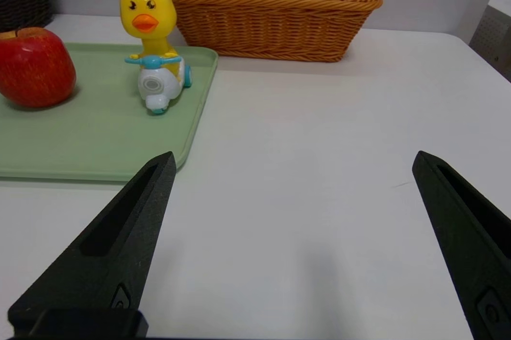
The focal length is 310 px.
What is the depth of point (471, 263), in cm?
7.9
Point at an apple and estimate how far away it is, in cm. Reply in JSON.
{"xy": [26, 65], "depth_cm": 29.7}
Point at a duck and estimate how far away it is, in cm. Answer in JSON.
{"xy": [155, 63], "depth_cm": 30.6}
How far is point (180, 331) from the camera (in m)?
0.17
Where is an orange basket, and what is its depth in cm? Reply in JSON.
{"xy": [273, 29], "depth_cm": 40.8}
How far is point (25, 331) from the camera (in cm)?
5.9
